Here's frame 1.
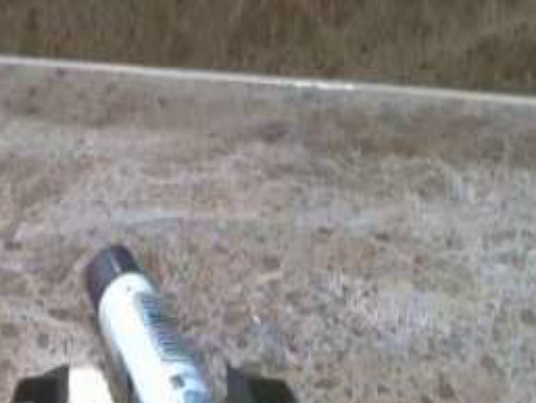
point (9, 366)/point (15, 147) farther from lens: Point (15, 147)
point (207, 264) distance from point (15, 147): 11.9 centimeters
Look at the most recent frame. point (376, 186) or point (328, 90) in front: Point (376, 186)
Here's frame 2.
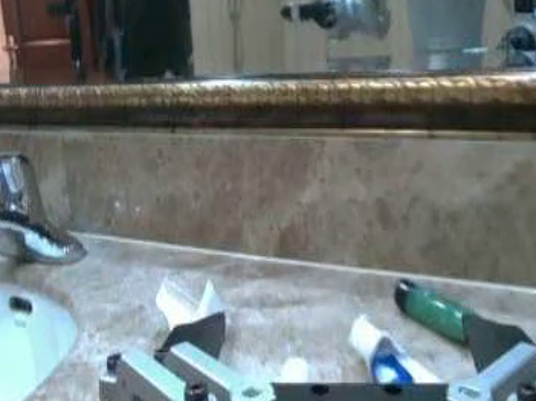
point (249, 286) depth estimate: 60.3 centimeters
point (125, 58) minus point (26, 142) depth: 85.3 centimeters
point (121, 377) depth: 16.5 centimeters
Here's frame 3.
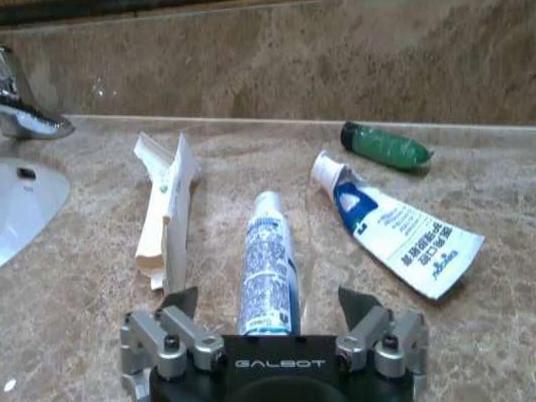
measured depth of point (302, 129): 46.0 centimeters
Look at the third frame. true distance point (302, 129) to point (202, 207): 18.7 centimeters
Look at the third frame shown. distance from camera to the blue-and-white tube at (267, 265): 21.4 centimeters
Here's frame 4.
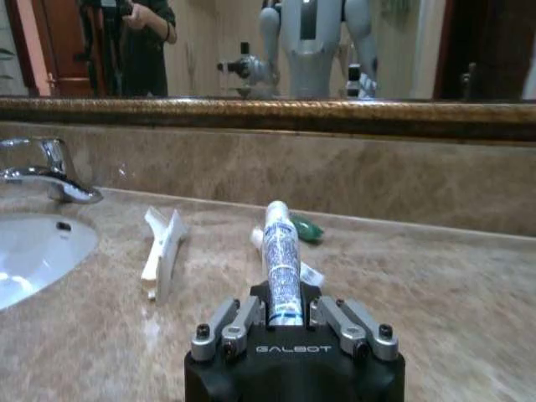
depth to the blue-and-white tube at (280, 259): 22.0 centimeters
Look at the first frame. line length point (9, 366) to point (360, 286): 13.5 centimeters
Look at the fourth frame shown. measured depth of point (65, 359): 30.1 centimeters
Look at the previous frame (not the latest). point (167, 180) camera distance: 30.6 centimeters
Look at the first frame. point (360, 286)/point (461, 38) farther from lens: Point (461, 38)
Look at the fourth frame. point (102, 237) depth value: 52.2 centimeters
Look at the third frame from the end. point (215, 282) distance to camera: 62.5 centimeters
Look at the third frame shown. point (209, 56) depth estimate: 48.4 centimeters
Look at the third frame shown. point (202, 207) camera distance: 34.0 centimeters
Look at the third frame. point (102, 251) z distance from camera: 30.2 centimeters
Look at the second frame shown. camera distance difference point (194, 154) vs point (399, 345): 21.3 centimeters
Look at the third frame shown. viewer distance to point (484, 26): 37.7 centimeters
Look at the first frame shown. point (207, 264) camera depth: 27.9 centimeters
